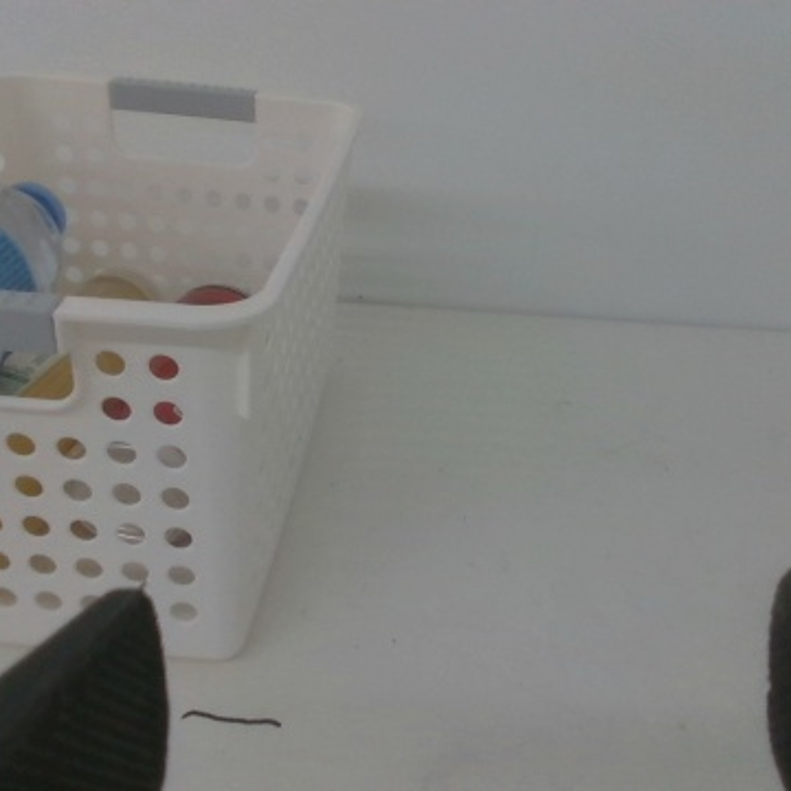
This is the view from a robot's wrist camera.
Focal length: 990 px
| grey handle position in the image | (183, 102) |
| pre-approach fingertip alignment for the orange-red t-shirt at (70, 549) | no orange-red t-shirt in this image |
